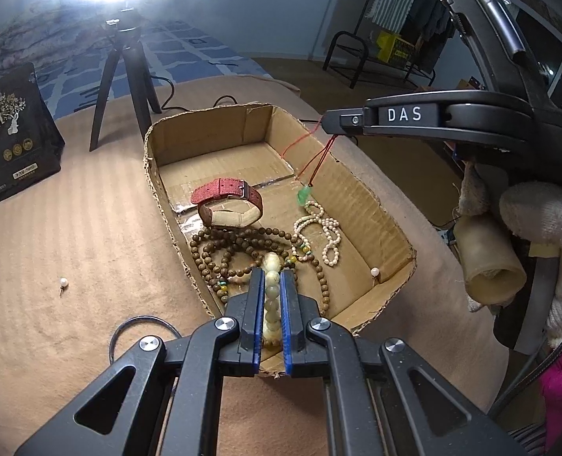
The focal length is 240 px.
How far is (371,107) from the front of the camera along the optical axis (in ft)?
0.336

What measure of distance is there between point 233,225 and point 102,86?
0.246 meters

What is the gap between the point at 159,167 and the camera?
25.6 cm

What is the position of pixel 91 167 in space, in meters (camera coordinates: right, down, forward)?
(-0.247, -0.076, 0.239)

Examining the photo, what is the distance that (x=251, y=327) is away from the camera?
0.256 feet

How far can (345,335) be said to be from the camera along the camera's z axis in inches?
2.91

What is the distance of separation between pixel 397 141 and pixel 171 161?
1272 mm

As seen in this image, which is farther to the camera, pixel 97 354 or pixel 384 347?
pixel 97 354

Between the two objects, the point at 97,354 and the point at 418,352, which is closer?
the point at 97,354

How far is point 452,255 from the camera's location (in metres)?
0.310

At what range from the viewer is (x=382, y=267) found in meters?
0.233

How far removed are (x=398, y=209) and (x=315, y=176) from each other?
148 mm

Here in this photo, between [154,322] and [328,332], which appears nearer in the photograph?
[328,332]

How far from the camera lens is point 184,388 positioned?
0.048 meters

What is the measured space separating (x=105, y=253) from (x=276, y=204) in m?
0.191

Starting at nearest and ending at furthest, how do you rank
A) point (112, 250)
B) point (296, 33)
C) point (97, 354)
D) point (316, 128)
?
point (97, 354)
point (112, 250)
point (316, 128)
point (296, 33)

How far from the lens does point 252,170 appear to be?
285 mm

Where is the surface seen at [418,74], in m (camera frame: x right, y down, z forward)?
(1.511, -1.609, 1.911)

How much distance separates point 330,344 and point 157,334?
0.524 ft

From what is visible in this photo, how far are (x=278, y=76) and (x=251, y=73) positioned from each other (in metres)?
1.007

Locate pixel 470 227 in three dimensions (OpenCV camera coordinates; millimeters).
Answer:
(102, 1, 101)

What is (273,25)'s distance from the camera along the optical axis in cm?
130.7

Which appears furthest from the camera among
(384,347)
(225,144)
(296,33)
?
(296,33)
